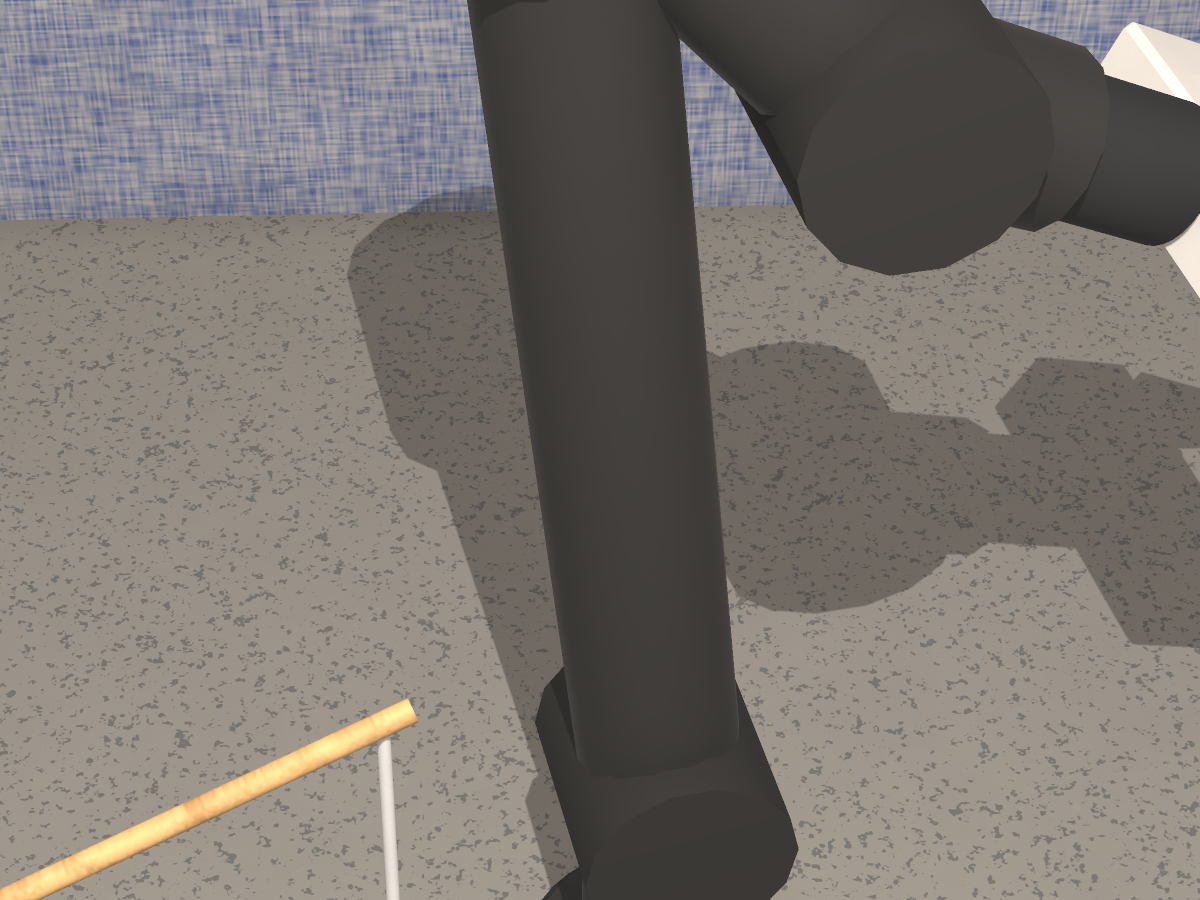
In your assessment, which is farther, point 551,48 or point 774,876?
point 774,876

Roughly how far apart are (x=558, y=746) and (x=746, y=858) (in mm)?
90

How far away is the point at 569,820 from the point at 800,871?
198 millimetres

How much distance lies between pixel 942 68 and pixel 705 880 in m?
0.376

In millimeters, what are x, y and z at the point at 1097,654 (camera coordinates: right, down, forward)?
(252, 104, 1349)

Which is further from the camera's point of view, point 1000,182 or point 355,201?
point 355,201

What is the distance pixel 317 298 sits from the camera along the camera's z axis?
5.192 ft

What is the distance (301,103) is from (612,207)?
76.7cm

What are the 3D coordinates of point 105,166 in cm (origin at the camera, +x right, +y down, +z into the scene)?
(-30.2, -17.3, 162.3)

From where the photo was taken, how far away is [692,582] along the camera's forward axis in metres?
0.986

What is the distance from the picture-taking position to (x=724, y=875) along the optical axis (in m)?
1.066

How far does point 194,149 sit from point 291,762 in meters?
1.010

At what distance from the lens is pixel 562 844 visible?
124.5cm

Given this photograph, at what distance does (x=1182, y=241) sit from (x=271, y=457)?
65.7 cm

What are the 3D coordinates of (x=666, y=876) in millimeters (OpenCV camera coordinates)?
(26, 170, 1058)

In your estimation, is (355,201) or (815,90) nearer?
(815,90)

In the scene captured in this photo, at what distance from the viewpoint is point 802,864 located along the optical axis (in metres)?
1.237

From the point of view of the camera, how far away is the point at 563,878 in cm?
118.6

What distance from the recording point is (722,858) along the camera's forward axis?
1059 millimetres

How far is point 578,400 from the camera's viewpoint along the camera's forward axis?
922 millimetres

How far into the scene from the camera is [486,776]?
1279 mm

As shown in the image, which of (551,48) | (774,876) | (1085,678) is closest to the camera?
(551,48)

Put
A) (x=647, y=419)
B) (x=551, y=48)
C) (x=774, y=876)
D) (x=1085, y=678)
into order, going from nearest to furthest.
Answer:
(x=551, y=48) → (x=647, y=419) → (x=774, y=876) → (x=1085, y=678)
